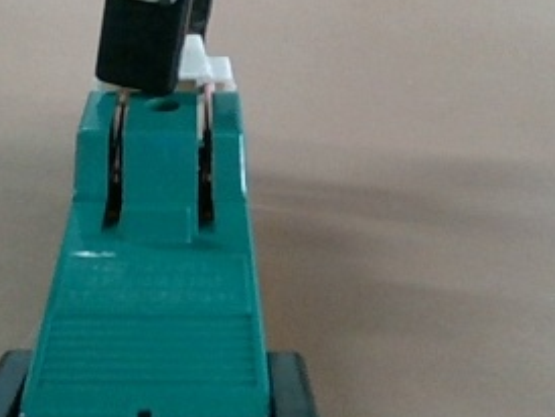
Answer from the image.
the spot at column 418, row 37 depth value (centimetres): 42.1
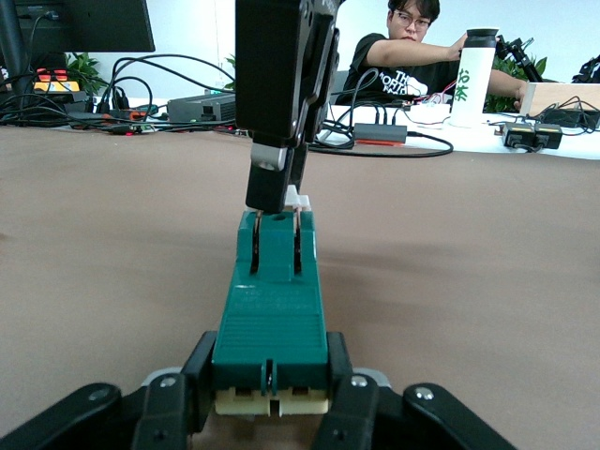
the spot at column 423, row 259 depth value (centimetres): 26.6
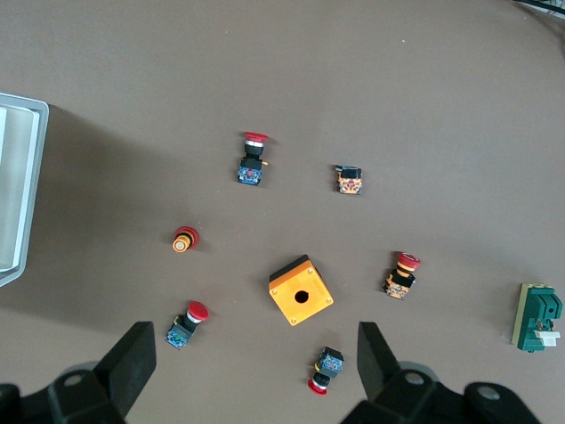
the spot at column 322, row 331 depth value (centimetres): 62.1
